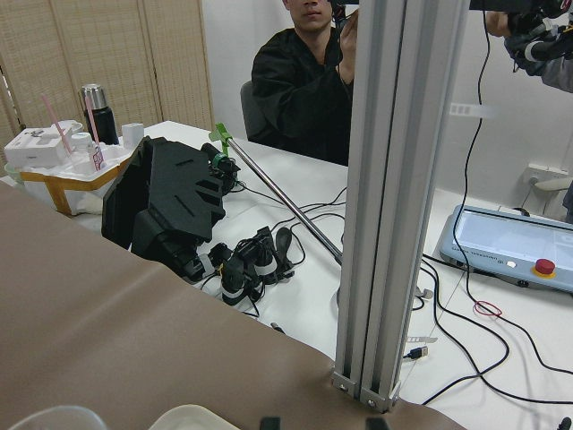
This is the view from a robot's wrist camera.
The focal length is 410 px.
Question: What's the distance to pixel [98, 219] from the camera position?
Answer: The camera is 37.5 in from pixel [98, 219].

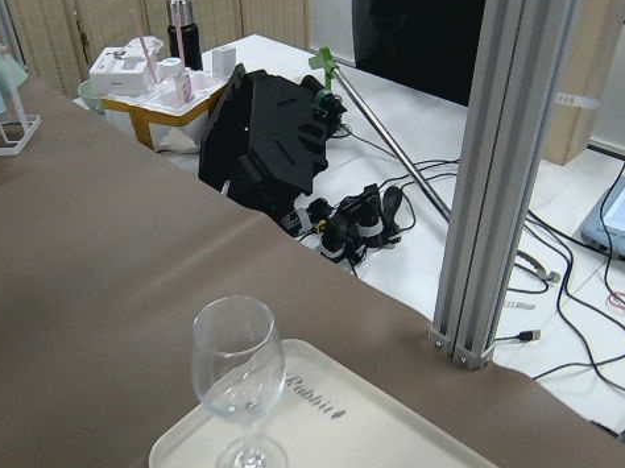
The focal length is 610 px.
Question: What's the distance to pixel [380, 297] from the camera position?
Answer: The camera is 30.4 in from pixel [380, 297].

